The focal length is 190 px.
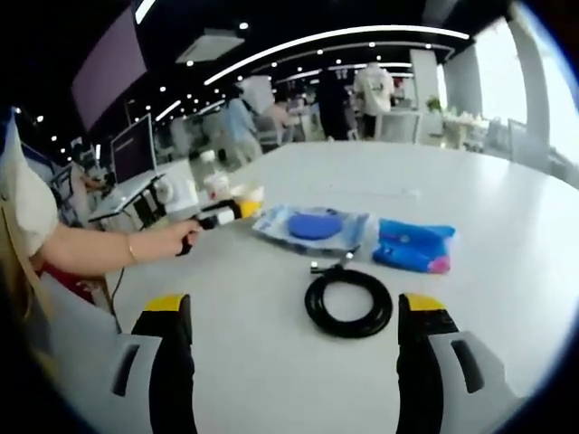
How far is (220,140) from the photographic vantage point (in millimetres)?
4412

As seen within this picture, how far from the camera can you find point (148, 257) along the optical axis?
0.25 m

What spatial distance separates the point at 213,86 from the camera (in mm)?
3840

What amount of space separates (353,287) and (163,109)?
555.5 cm

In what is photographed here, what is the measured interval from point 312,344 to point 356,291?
92 millimetres

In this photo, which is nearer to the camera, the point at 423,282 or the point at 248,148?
the point at 423,282

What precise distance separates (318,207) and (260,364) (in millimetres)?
337

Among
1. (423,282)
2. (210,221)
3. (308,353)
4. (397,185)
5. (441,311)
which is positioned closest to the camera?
(441,311)

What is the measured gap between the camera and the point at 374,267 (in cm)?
25.7

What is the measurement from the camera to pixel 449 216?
303 millimetres

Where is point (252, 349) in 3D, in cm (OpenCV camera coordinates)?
(-4.7, 15.9, 18.0)

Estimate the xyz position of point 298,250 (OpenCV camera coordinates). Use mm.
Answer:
(10, 62, 324)

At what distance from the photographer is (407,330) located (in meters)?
0.07

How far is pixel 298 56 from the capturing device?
354.8 cm

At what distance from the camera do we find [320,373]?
0.474 feet

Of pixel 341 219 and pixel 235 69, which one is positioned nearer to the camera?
pixel 341 219

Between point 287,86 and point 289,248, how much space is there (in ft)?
11.39

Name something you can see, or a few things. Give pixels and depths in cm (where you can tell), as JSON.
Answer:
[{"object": "coiled black cable", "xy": [349, 303]}, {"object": "clear bag", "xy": [314, 226]}, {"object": "blue packet", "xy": [413, 246], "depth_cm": 24.8}, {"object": "paper cup", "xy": [217, 186], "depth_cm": 40.8}]
